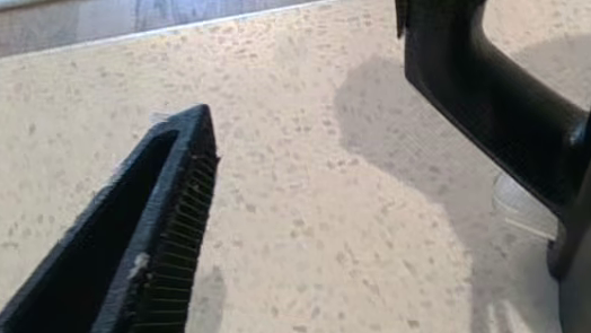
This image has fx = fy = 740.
Operator: Give me the depth of the surface at (268, 320). Measure in cm.
Robot: The photo places the surface at (268, 320) at a depth of 25.0 cm.
Operator: Give me the depth of the surface at (464, 9). Measure in cm.
Robot: The photo places the surface at (464, 9) at a depth of 17.6 cm.
Operator: Give me the depth of the surface at (237, 312). Measure in cm.
Robot: The photo places the surface at (237, 312) at a depth of 25.4 cm.
Operator: Give me the depth of the surface at (243, 236). Measure in cm.
Robot: The photo places the surface at (243, 236) at a depth of 27.1 cm.
Operator: Give me the depth of the surface at (319, 140). Measure in cm.
Robot: The photo places the surface at (319, 140) at a depth of 29.1 cm.
Operator: Give me the depth of the surface at (88, 112). Measure in cm.
Robot: The photo places the surface at (88, 112) at a depth of 32.1 cm.
Operator: Quick one: depth of the surface at (270, 266)? Measure in cm.
Robot: The camera is separated from the surface at (270, 266) by 26.3 cm.
Operator: Length of the straight line joining the surface at (237, 312) and the surface at (319, 140)? Measure in cm.
Robot: The segment joining the surface at (237, 312) and the surface at (319, 140) has a length of 7.6 cm.
